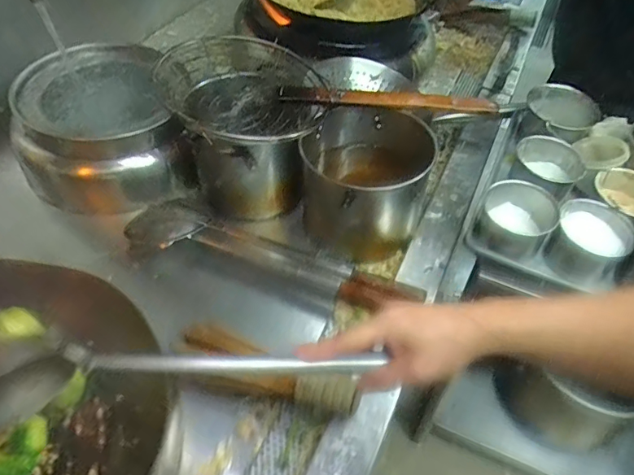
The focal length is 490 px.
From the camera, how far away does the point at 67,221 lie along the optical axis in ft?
3.307

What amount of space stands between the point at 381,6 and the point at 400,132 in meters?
0.550

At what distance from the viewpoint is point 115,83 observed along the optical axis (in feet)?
3.195

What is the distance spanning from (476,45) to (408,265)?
95.0 cm

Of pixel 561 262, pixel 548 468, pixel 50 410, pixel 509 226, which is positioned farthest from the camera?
pixel 548 468

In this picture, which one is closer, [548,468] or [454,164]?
[454,164]

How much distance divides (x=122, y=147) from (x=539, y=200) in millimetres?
764

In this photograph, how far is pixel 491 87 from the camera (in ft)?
4.032

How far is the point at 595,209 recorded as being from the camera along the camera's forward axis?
2.630ft

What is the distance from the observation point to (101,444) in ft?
1.780

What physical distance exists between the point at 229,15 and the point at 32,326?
1.204 m

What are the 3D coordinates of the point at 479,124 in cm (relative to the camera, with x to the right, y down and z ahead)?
(38.2, -26.4, 112.5)

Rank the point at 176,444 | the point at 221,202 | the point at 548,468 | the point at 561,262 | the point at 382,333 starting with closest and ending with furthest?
the point at 382,333 < the point at 176,444 < the point at 561,262 < the point at 221,202 < the point at 548,468

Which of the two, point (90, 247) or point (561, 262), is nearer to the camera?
point (561, 262)

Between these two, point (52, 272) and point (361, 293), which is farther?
point (361, 293)

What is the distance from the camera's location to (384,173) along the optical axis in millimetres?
995

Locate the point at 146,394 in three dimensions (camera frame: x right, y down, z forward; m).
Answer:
(-0.180, 0.168, 0.531)

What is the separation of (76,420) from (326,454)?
305mm

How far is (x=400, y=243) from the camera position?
0.934 metres

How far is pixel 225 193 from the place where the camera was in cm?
95.8

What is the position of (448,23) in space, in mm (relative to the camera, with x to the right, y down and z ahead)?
(401, -655, 1472)

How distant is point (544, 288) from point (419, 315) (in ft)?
1.564

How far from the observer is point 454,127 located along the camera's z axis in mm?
1161
